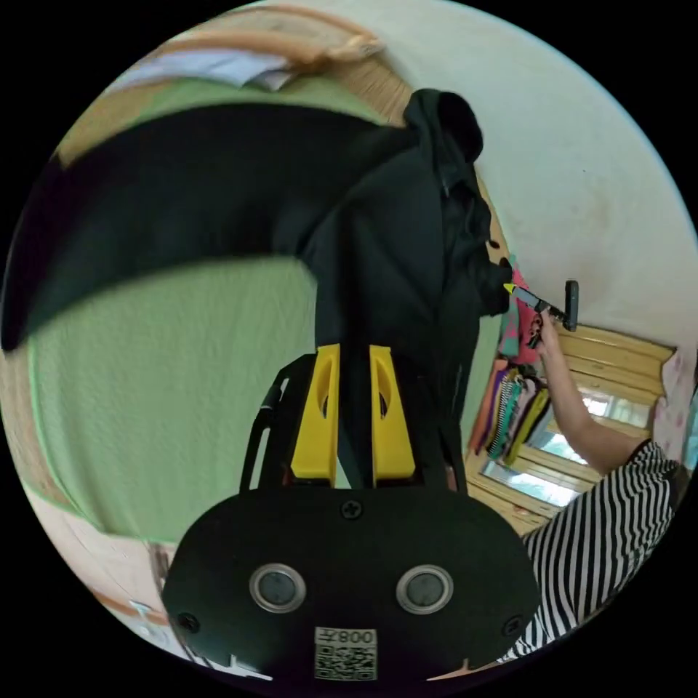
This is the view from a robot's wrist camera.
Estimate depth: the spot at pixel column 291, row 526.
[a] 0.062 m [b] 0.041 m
[b] 0.041 m
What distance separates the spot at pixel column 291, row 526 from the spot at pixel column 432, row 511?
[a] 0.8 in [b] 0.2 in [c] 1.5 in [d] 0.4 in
[c] 1.5 in
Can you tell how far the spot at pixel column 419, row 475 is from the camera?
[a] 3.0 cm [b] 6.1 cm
[b] 6.1 cm
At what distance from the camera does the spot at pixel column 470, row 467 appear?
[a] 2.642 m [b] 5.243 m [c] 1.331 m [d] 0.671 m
[c] 1.331 m
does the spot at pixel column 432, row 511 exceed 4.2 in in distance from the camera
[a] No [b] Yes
[a] No
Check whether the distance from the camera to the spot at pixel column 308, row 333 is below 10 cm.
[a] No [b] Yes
[a] No
